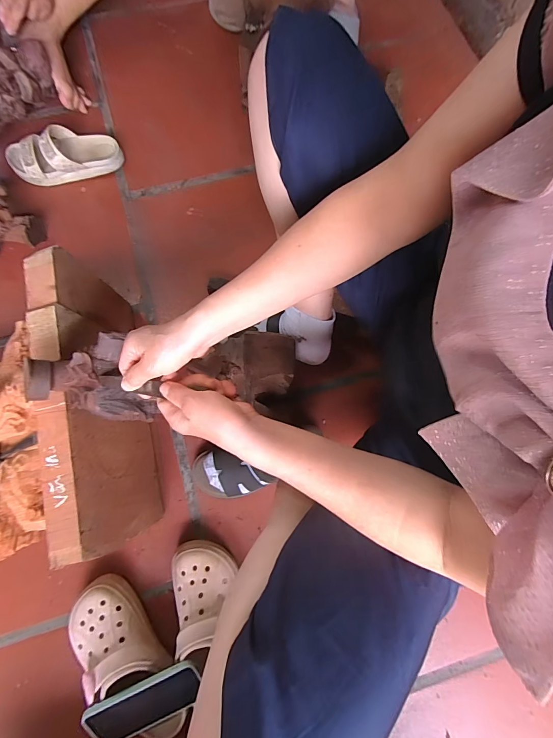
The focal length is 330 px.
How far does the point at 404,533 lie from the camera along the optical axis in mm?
279

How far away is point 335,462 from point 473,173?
243 mm

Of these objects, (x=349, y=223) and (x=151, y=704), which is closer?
(x=349, y=223)

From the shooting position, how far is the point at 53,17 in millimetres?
697

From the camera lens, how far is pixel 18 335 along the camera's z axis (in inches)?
19.55

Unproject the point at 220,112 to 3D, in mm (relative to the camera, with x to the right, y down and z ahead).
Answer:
(-133, -606, 793)

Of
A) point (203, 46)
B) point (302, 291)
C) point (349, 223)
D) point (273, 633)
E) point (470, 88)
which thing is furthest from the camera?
point (203, 46)

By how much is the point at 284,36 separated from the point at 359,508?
0.423 m

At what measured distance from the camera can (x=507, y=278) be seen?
5.96 inches

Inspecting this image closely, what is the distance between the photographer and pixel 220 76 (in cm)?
79.9

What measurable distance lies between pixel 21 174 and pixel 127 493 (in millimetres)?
718

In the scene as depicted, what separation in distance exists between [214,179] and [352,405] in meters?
0.579

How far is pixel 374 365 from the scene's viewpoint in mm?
660

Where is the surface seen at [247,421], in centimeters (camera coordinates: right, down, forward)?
(-2.9, 5.2, 33.6)

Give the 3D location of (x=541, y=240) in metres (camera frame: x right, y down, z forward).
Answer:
(0.114, -0.055, 0.144)

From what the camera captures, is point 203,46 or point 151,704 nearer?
point 151,704

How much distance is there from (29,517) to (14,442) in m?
0.106

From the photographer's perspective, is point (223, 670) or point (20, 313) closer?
point (223, 670)

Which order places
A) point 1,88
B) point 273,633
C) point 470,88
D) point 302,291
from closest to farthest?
point 470,88 < point 273,633 < point 302,291 < point 1,88

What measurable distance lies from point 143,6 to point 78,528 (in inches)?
47.49

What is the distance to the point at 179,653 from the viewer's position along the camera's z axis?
0.480 m

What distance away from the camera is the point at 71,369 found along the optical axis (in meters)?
0.391

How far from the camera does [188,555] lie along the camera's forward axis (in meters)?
0.538
